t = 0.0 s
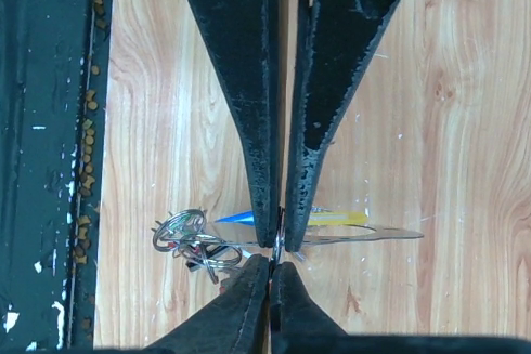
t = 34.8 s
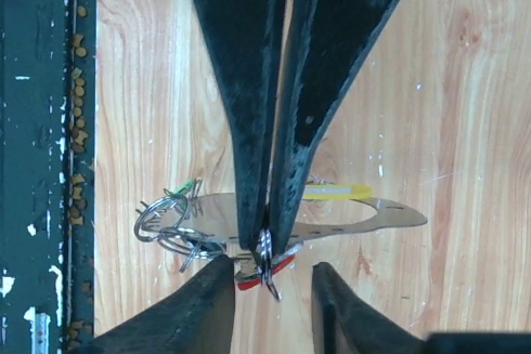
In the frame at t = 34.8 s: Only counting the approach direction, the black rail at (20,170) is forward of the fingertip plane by 14.6 cm.
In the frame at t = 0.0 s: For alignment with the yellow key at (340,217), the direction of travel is right.
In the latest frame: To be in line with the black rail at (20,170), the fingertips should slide 18.3 cm to the left.
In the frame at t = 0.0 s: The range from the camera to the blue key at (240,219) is 37.0 cm.
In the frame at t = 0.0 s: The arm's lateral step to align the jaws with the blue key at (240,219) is 3.4 cm to the left.
